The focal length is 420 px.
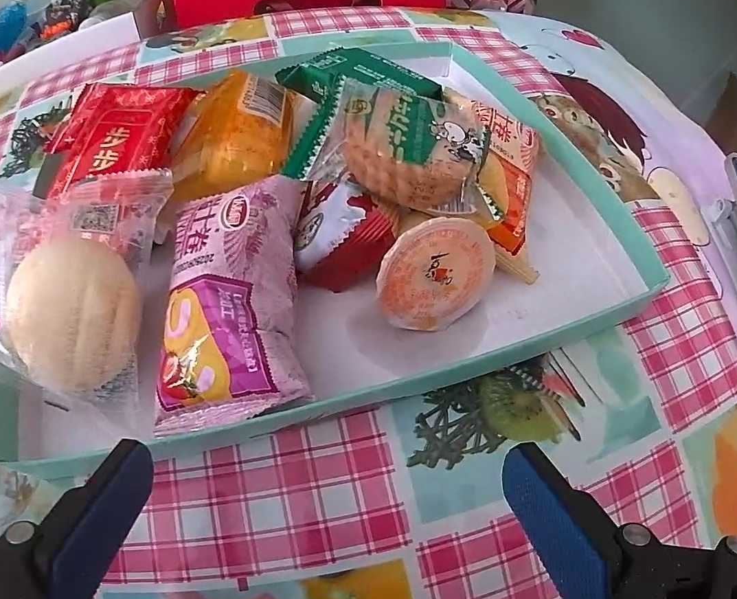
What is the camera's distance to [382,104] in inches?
5.89

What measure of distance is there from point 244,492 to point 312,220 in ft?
0.349

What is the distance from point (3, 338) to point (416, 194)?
161 mm

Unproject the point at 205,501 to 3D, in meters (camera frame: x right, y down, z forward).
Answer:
(-0.059, 0.074, 0.134)

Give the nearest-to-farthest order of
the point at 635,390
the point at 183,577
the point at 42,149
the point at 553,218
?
the point at 183,577 → the point at 635,390 → the point at 553,218 → the point at 42,149

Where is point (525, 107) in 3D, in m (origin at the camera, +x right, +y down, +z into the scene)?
(0.100, -0.120, 0.233)

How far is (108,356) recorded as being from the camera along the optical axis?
129mm

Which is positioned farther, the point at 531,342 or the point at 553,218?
the point at 553,218

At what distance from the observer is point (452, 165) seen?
0.465 ft

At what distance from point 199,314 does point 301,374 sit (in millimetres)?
38

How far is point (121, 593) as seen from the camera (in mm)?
109

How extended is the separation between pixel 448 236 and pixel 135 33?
419 mm

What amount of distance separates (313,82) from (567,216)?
0.157 metres

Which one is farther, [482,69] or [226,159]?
[482,69]

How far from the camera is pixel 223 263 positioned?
134 mm

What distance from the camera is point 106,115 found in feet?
0.566

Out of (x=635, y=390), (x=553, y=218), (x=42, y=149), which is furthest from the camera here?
(x=42, y=149)

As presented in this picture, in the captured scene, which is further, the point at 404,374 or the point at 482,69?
the point at 482,69

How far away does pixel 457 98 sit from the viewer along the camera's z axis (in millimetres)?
205

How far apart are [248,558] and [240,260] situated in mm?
106

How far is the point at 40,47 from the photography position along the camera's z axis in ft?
0.964

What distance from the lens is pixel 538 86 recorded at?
11.36 inches

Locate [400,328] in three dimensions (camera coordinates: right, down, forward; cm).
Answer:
(1.3, 1.2, 17.3)
